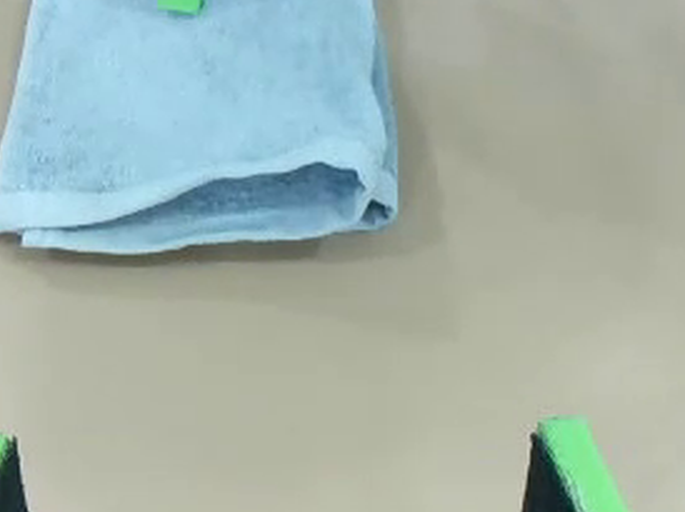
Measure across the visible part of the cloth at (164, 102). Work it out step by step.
Actual size ~ 18.4 cm
Endpoints: (12, 108), (389, 95)
Size in pixels = sqrt((389 - 12)**2 + (108 - 95)**2) = 377 px
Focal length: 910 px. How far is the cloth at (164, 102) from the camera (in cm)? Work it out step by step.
Depth = focal length * actual size / size in pixels = 910 * 18.4 / 377 = 44.4 cm
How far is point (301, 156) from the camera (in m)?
0.40
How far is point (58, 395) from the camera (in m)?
0.36
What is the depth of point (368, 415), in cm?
35.2
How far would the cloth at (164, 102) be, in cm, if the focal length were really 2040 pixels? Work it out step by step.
Depth = focal length * actual size / size in pixels = 2040 * 18.4 / 377 = 99.6 cm
